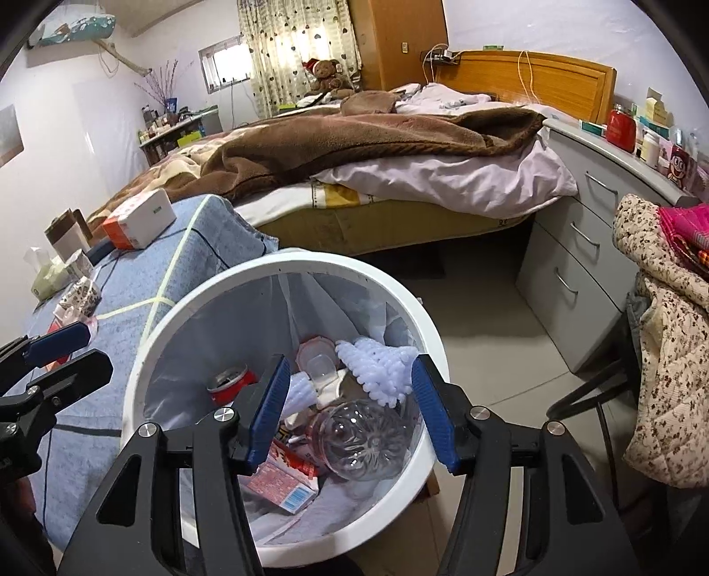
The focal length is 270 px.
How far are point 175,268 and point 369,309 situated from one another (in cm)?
24.4

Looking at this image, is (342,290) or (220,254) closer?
(342,290)

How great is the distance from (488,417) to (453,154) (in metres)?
0.625

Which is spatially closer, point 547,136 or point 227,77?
point 547,136

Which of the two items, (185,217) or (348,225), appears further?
(348,225)

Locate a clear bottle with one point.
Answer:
(364, 439)

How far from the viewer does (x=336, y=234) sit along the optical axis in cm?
64.3

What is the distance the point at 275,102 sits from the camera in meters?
2.041

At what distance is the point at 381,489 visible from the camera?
0.135m

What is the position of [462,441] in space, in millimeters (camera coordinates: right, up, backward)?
(34, -43, -67)

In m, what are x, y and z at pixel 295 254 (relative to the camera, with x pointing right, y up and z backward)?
(-0.047, 0.035, -0.241)

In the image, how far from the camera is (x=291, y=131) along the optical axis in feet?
1.924

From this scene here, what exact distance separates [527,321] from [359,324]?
72.4cm

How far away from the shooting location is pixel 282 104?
2.075 metres

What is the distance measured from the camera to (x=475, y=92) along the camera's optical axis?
1.087 meters

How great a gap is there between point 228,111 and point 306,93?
2.606ft

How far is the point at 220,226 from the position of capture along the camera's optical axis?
436mm

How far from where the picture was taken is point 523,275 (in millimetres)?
751
